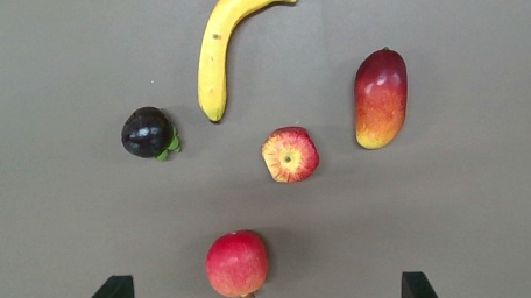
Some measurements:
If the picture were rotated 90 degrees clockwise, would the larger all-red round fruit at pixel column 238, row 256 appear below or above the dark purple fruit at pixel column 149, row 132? Below.
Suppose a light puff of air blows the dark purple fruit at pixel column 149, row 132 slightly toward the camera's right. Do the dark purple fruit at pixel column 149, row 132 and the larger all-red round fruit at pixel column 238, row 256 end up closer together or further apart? Closer together.
